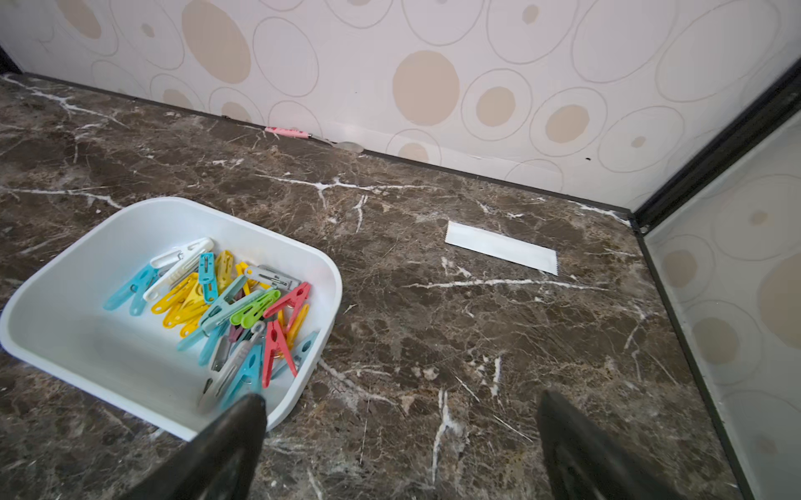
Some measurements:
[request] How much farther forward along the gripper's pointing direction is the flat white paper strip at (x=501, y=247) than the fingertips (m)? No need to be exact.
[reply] 0.29
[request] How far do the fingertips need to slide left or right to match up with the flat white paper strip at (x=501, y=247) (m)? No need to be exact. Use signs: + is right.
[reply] 0.14
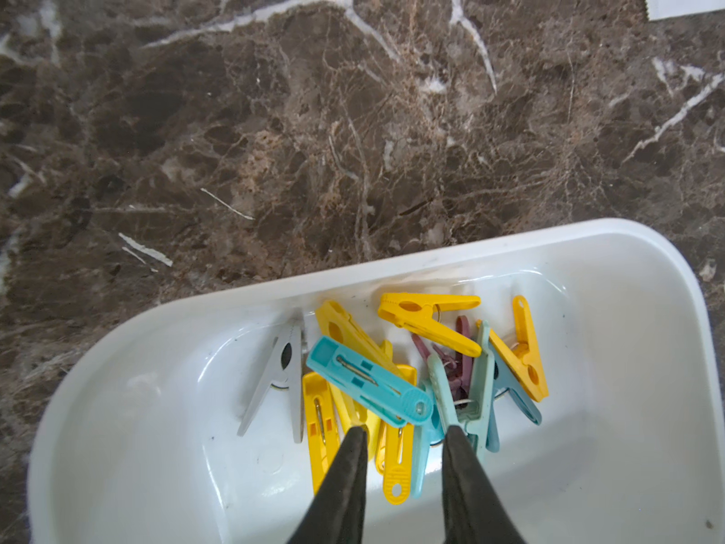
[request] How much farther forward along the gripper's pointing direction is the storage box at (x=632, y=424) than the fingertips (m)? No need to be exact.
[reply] 0.05
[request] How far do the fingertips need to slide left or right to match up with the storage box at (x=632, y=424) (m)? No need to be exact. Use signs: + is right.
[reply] 0.13
